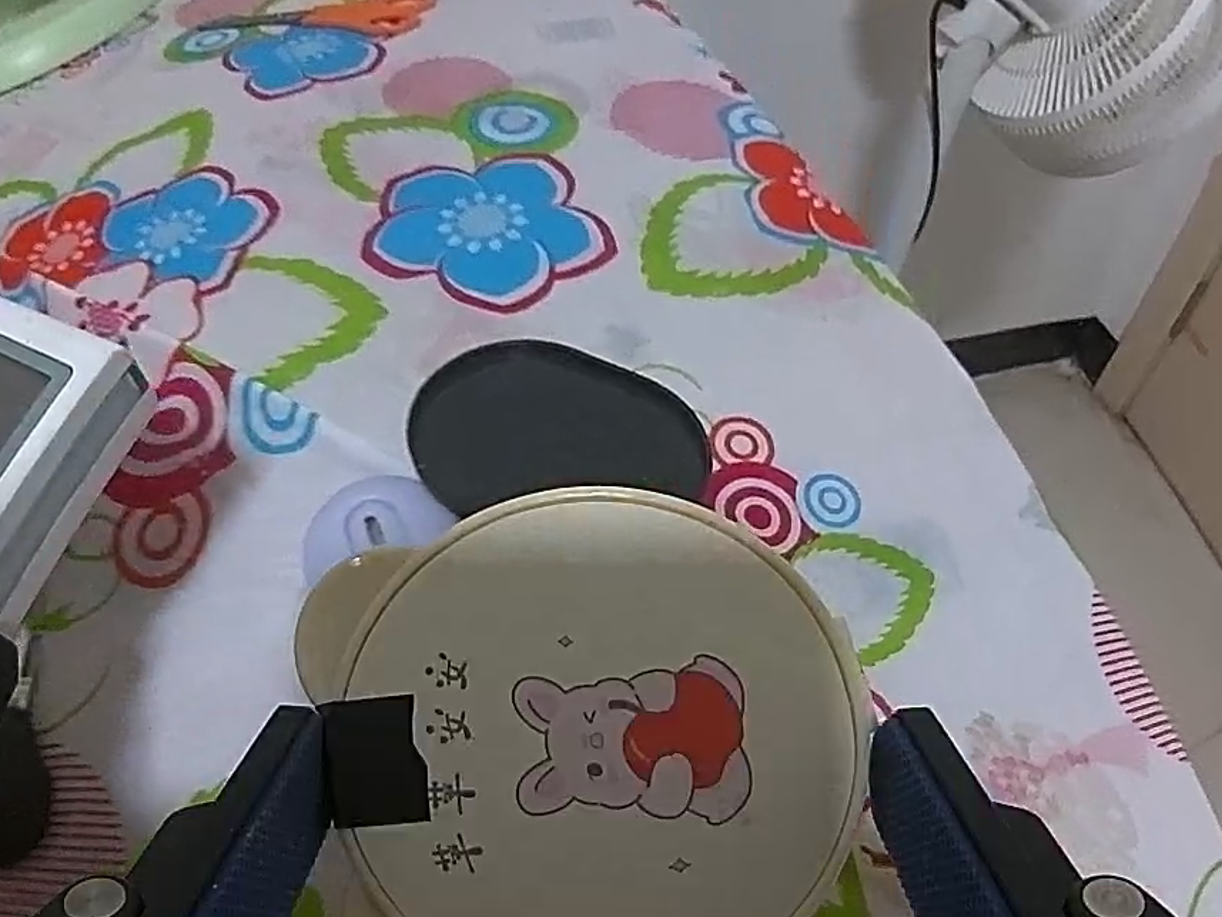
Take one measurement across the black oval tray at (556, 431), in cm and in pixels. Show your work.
Physical span ≈ 7.0 cm
Edge pixels: (405, 434), (697, 416)
Span in the image = sqrt((697 - 405)^2 + (434 - 416)^2) = 293 px
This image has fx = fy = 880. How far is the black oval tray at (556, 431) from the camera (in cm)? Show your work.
Distance = focal length * physical span / span in the image = 880 * 7.0 / 293 = 21.0 cm
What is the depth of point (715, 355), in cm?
24.6
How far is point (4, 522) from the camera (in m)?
0.119
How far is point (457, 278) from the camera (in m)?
0.261
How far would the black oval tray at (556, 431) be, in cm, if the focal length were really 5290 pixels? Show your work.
Distance = focal length * physical span / span in the image = 5290 * 7.0 / 293 = 126.4 cm
